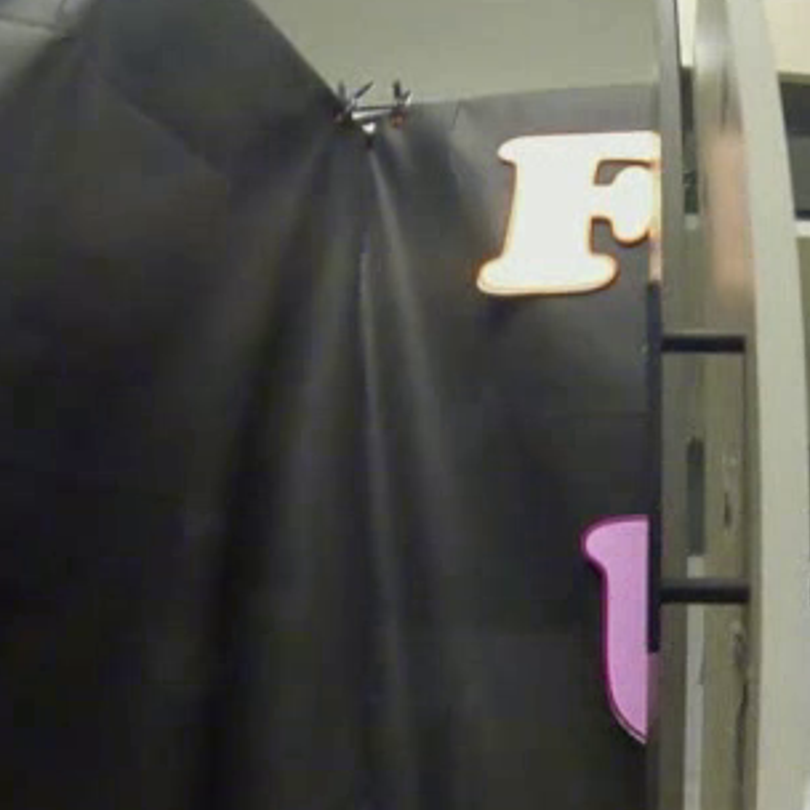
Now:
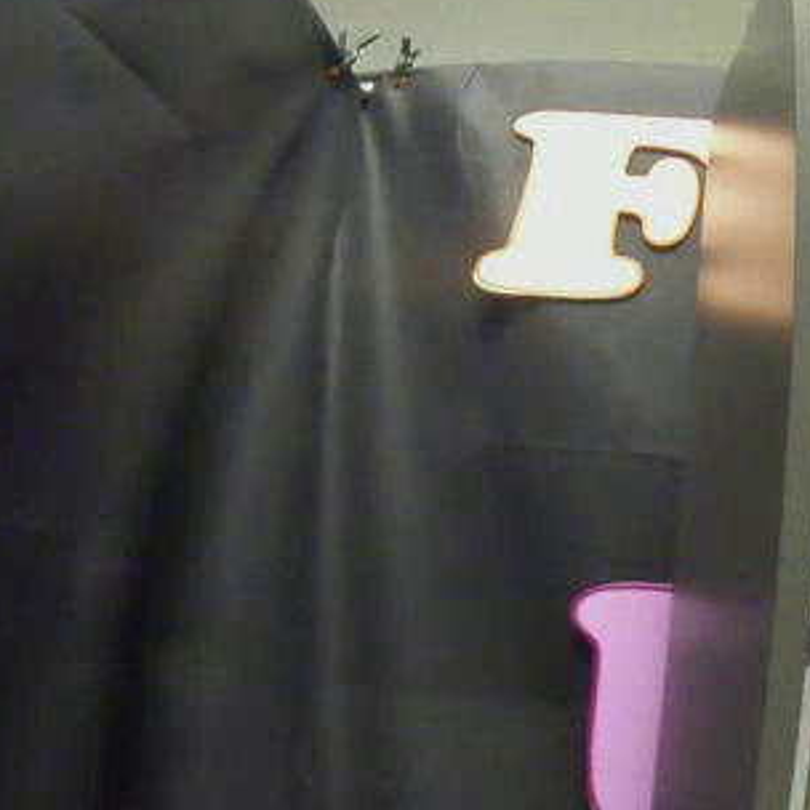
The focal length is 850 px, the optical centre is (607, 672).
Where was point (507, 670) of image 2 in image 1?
[531, 608]
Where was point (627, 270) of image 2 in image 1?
[602, 265]
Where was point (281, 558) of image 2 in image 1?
[340, 522]
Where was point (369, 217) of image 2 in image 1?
[386, 238]
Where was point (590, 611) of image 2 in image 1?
[597, 542]
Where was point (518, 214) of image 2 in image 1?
[508, 227]
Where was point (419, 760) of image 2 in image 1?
[467, 682]
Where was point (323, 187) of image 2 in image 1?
[346, 216]
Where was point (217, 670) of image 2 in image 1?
[293, 610]
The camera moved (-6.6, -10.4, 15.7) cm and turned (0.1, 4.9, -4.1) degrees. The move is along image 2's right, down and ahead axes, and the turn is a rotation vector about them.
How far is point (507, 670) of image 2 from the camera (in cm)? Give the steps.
Same point in image 1: (531, 608)
Lens distortion: too large to triangulate
Depth by eye ≈ 87.3 cm
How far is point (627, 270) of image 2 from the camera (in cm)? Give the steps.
Same point in image 1: (602, 265)
Lens distortion: too large to triangulate
Depth by eye ≈ 85.3 cm
